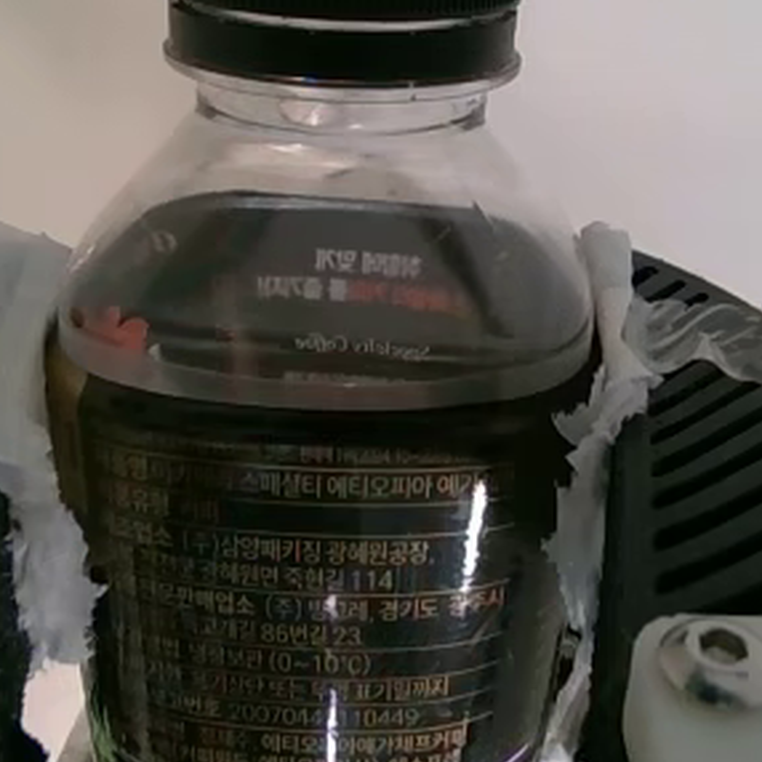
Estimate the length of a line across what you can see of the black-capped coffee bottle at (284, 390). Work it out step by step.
Actual size ≈ 5.3 cm
Endpoints: (46, 390), (595, 390)
Apparent size = 595 - 46 = 549 px
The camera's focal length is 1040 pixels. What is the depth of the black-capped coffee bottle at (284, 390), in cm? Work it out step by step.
Depth = focal length · actual size / apparent size = 1040 · 5.3 / 549 = 10.0 cm
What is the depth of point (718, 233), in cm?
86.2
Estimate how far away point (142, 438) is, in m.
0.094
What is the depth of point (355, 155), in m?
0.103
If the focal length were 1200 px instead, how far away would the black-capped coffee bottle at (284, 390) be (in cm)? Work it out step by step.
Depth = focal length · actual size / apparent size = 1200 · 5.3 / 549 = 11.6 cm
